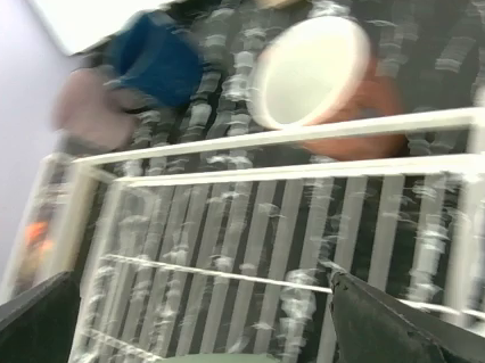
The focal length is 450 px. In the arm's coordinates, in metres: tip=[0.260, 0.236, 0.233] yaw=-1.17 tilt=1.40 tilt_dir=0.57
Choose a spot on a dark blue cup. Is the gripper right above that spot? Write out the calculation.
Dark blue cup: pixel (153, 57)
Going straight down, the gripper lands at: (432, 360)
Gap right in the image: about -0.189 m
Gap up in the image: about 0.335 m
Image right, in the arm's axes = (cos(yaw), sin(yaw)) = (cos(-1.17), sin(-1.17)) = (0.390, -0.921)
Image up, in the arm's axes = (-sin(yaw), cos(yaw)) = (0.921, 0.390)
Move = gap right * image right + gap up * image up = -0.189 * (0.390, -0.921) + 0.335 * (0.921, 0.390) = (0.235, 0.305) m
New position = tip + move = (0.260, 0.236) + (0.235, 0.305) = (0.495, 0.541) m
Distance to move = sqrt(0.235^2 + 0.305^2) = 0.385 m
Lined up (within 0.02 m)? 0.385 >= 0.02, so no
